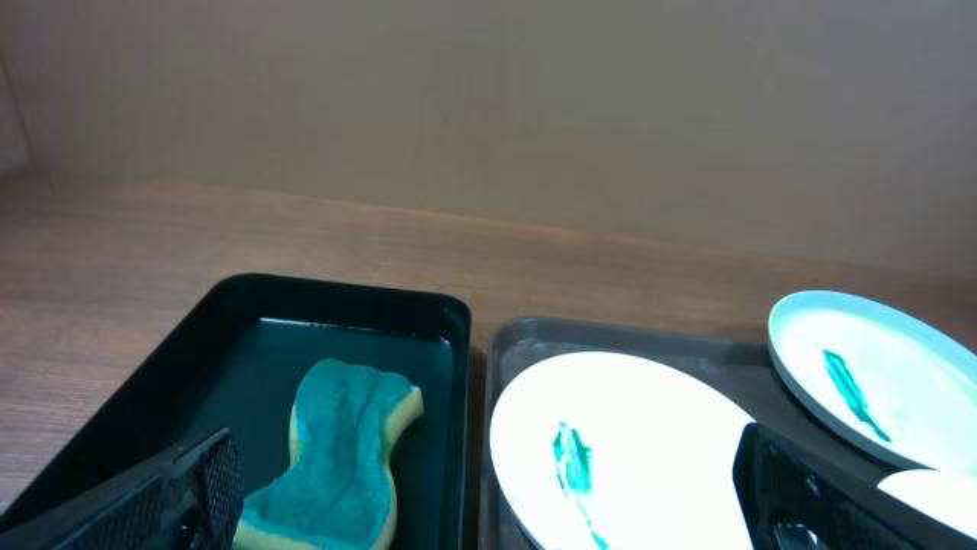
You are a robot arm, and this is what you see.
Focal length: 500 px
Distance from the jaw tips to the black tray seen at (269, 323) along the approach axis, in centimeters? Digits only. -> 25.3
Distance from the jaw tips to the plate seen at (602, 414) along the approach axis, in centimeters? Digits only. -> 19.2
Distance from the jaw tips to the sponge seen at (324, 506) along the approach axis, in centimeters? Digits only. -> 8.5
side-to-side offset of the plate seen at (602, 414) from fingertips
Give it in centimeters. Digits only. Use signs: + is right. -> 7.8
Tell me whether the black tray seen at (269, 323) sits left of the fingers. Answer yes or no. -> Yes
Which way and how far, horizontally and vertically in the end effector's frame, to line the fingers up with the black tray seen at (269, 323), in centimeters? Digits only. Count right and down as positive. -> [-16.8, 12.8]
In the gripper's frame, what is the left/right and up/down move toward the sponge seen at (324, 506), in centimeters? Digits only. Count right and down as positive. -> [-7.5, 12.2]
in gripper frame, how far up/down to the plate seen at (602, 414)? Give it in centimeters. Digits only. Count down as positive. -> 16.3
